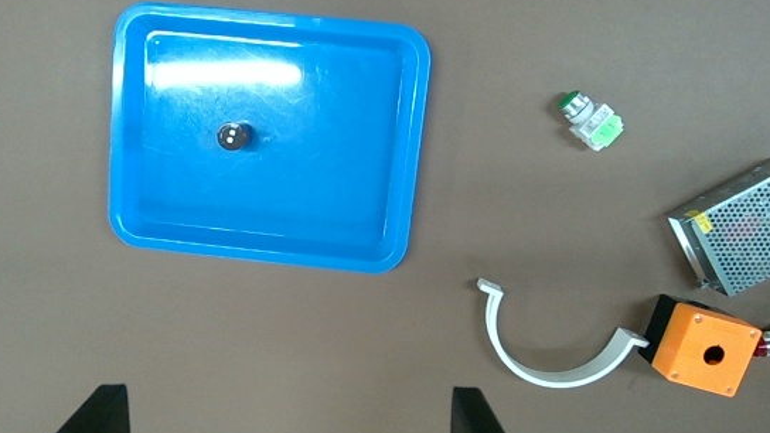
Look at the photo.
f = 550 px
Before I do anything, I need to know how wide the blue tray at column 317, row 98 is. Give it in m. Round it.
0.33 m
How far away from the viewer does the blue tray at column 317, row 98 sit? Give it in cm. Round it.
60 cm
